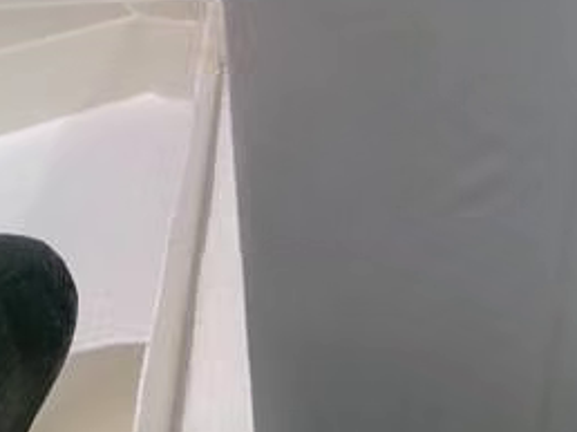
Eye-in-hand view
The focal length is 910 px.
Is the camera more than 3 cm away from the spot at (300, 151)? yep
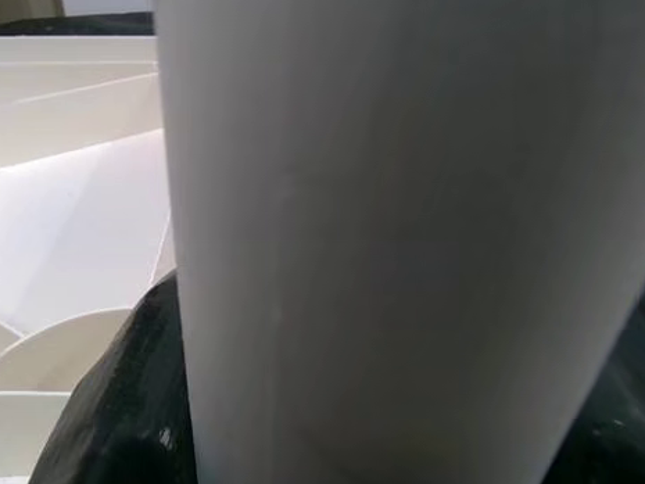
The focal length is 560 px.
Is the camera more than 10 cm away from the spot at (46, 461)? nope
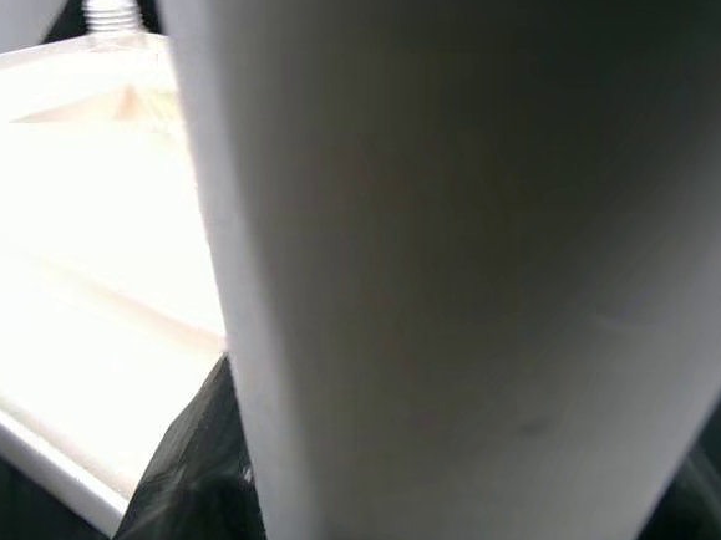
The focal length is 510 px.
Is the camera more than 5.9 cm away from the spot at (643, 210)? nope
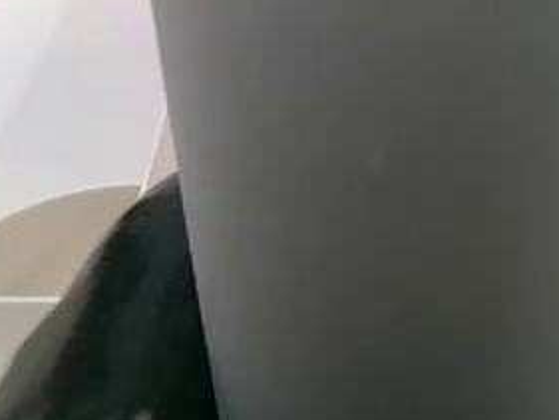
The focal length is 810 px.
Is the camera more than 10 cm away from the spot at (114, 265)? nope
